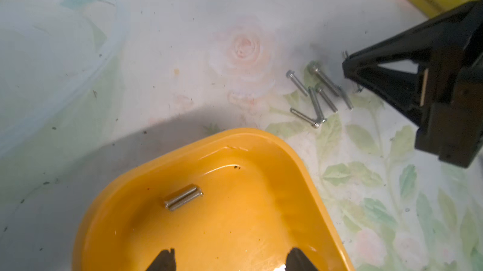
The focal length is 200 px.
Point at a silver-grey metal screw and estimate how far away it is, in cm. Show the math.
Location: (291, 76)
Edge pixels: (288, 71), (308, 93)
Apparent size = sqrt((308 - 288)**2 + (93 - 71)**2) = 30 px
Real size ~ 3.5 cm
Depth = focal length * real size / apparent size = 200 * 3.5 / 30 = 23.3 cm
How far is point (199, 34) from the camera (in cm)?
23.8
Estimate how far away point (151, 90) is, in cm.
21.3
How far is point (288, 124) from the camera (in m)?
0.232
